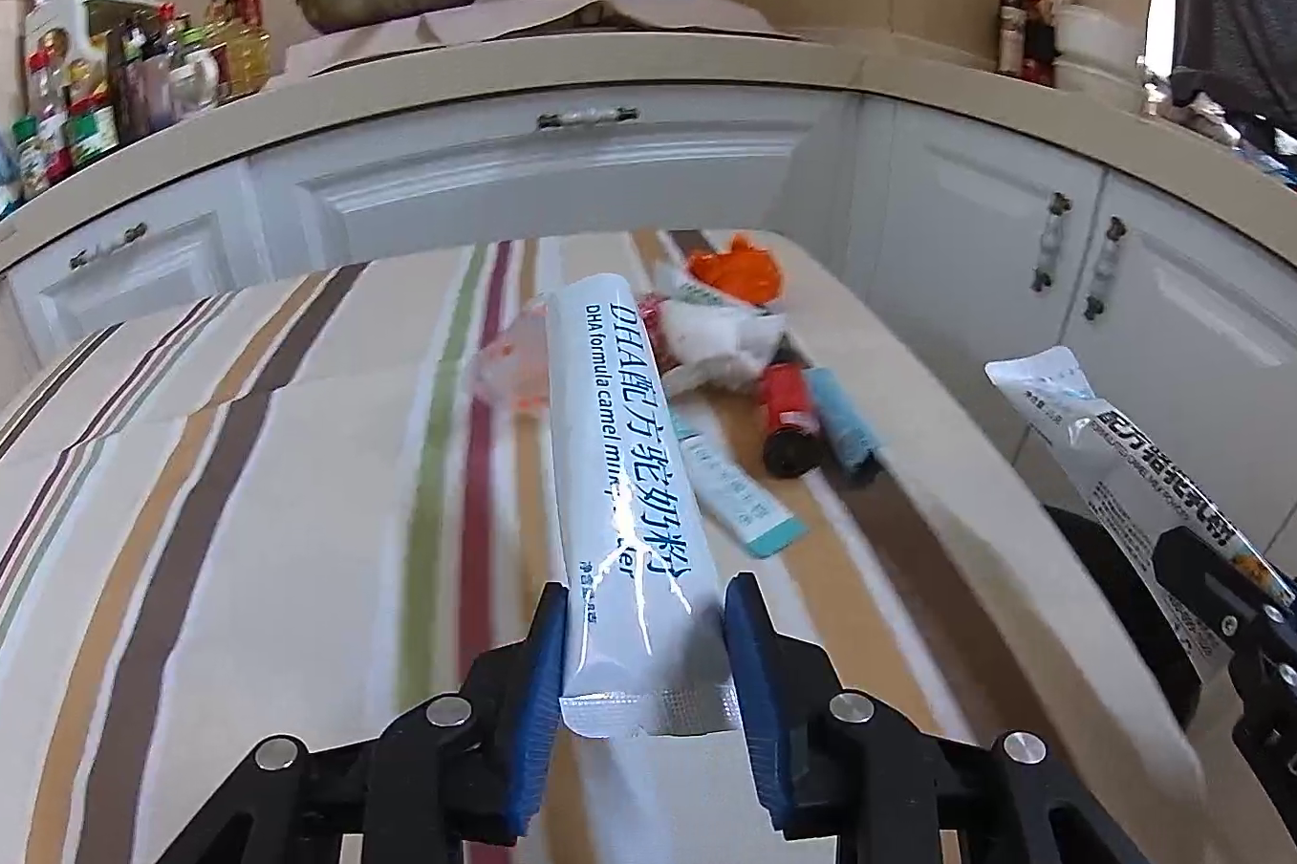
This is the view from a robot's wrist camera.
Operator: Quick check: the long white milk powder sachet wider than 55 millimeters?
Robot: nope
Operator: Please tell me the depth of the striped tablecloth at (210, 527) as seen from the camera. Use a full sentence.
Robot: From the lens, the striped tablecloth is about 201 millimeters away.
